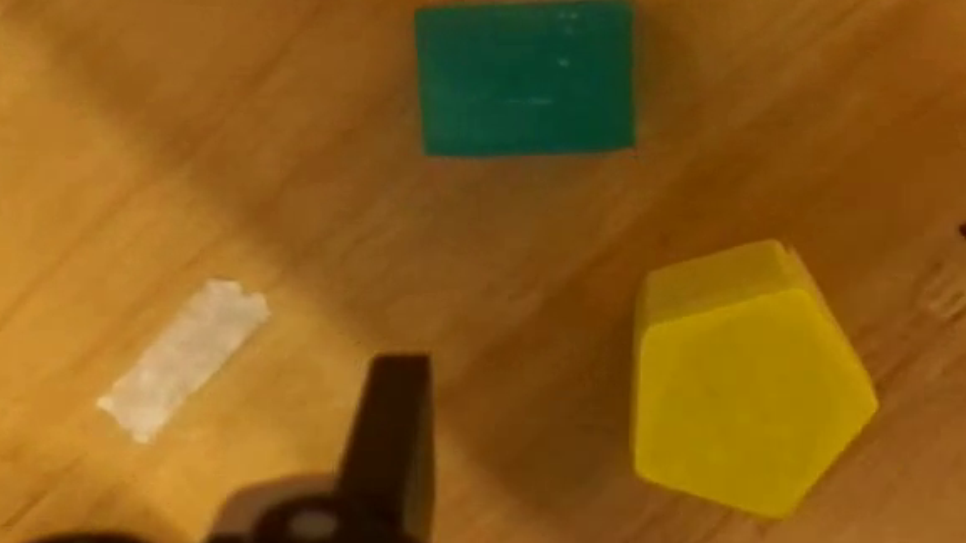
[request] Spin the picture half a turn in its own plane. Which side of the dark green block @ (527, 79) is the pentagonal yellow block @ (753, 398) on then, right or left? Return JSON.
[reply] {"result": "left"}
[request] Which direction would be a mistaken instruction for sliding from the pentagonal yellow block @ (753, 398) over to the dark green block @ (527, 79) in this image, left or right? Return JSON.
[reply] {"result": "right"}
